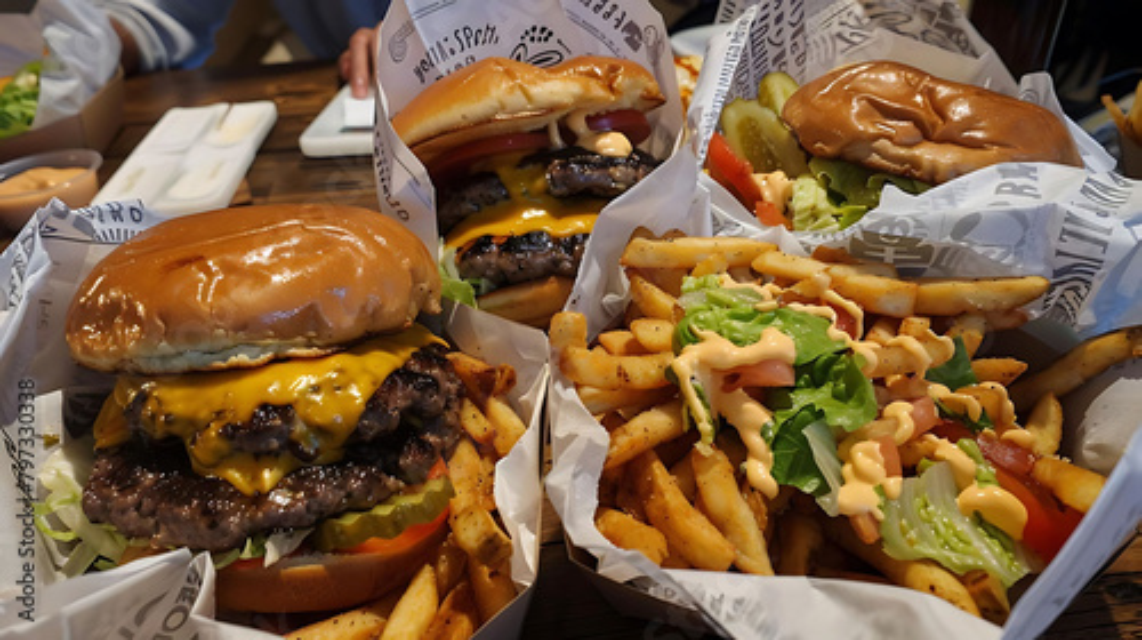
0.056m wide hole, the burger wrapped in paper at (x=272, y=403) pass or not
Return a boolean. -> false
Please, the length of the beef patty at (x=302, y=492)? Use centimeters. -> 11.0
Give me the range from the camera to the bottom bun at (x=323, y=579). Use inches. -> 12.3
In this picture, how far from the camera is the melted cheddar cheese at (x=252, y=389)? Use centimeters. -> 30.7
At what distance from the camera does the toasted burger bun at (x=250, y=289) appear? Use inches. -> 12.3
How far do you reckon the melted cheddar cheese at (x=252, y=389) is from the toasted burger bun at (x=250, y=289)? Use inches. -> 1.1
